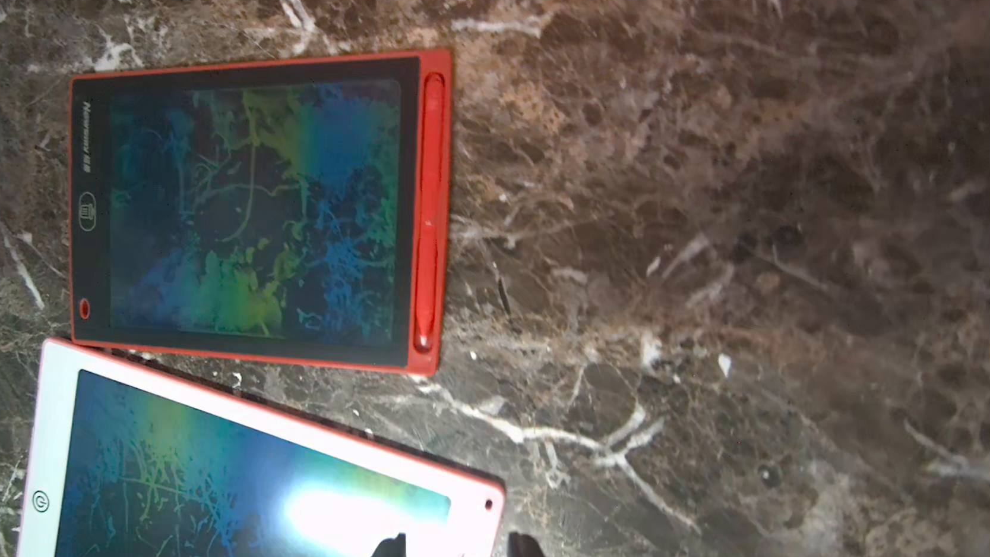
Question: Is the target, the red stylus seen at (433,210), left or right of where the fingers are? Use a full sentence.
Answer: In the photo, the red stylus seen at (433,210) is found to the left of the gripper.

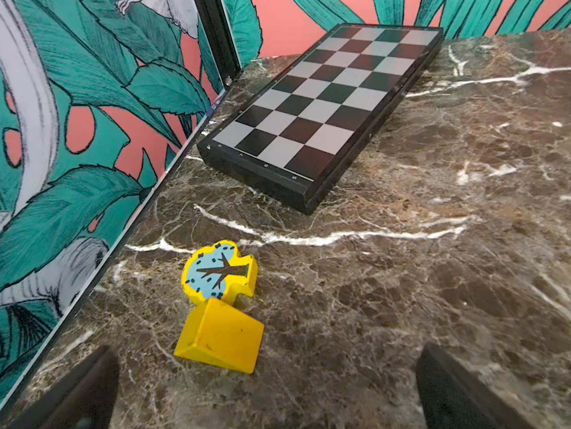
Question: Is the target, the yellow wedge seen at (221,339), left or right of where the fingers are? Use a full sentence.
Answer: In the photo, the yellow wedge seen at (221,339) is found to the left of the gripper.

